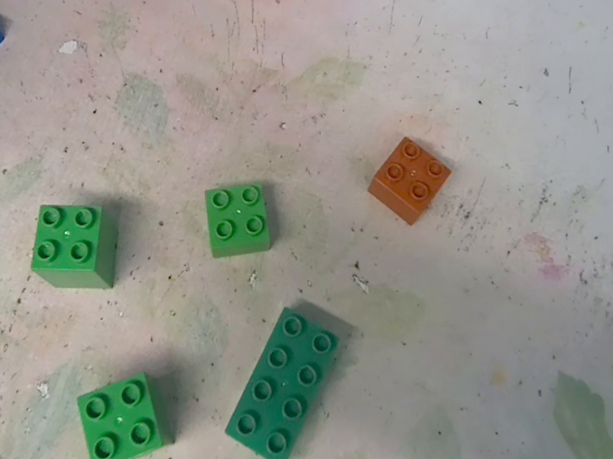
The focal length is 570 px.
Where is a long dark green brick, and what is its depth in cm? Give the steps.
Position in the image: (285, 388)
Edge pixels: (255, 367), (316, 397)
Size in the image = √((316 - 255)² + (397 - 367)²) = 68 px
Physical size ≈ 3.2 cm
Distance from the camera = focal length × physical size / size in the image = 570 × 3.2 / 68 = 26.8 cm
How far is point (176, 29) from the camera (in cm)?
37.0
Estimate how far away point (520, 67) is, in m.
0.358
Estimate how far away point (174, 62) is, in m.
0.361
